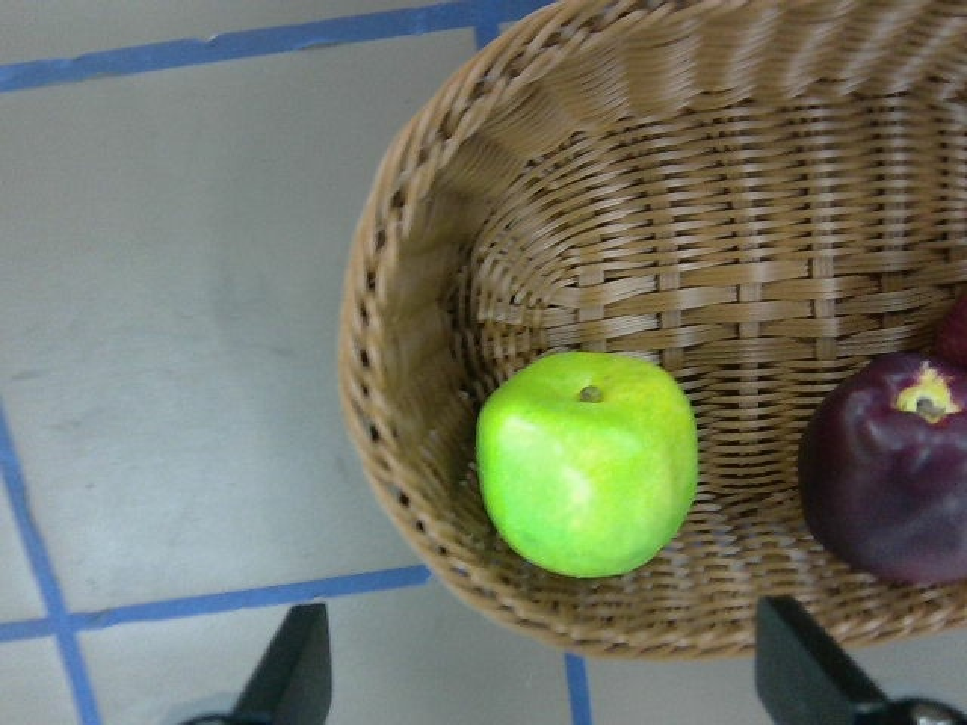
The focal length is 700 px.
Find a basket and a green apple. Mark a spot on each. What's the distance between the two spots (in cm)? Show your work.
Basket: pixel (726, 228), depth ≈ 28.5 cm
Green apple: pixel (586, 461), depth ≈ 23.5 cm
Gap across the image ≈ 10.8 cm
Depth gap = 28.5 - 23.5 = 5.0 cm
Distance = √(gap across the image² + depth gap²) = √(10.8² + 5.0²) = 11.9 cm
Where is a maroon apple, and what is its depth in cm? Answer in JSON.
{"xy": [893, 484], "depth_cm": 24.9}
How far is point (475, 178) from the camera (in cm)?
25.2
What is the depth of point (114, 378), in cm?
30.1
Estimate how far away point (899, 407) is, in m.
0.252
